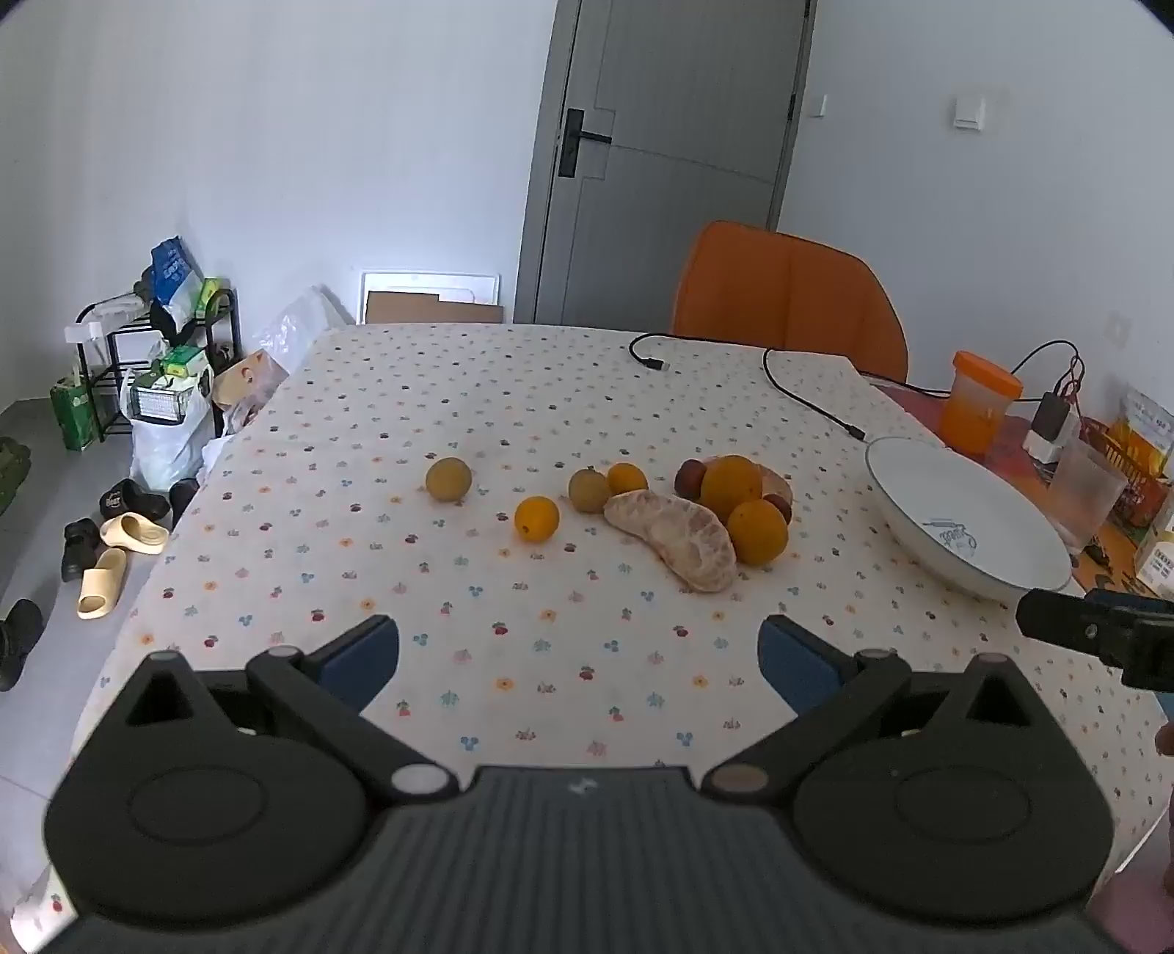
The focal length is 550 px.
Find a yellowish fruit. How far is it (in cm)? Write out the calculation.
Location: (760, 534)
Edge pixels: (747, 502), (770, 562)
Span in the image = sqrt((770 - 747)**2 + (562 - 502)**2) = 64 px
Actual span ~ 3.9 cm
Depth = focal length * actual span / span in the image = 550 * 3.9 / 64 = 33.5 cm
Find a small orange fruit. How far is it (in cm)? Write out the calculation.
Location: (536, 518)
Edge pixels: (537, 496), (537, 542)
Span in the image = 542 - 496 = 46 px
Actual span ~ 2.6 cm
Depth = focal length * actual span / span in the image = 550 * 2.6 / 46 = 31.1 cm
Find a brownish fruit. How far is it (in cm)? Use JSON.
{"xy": [687, 485], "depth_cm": 36.9}
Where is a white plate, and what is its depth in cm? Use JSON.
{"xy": [960, 518], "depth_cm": 40.5}
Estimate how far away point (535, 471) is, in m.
0.38
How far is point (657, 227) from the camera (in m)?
1.73
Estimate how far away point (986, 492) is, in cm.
41.6
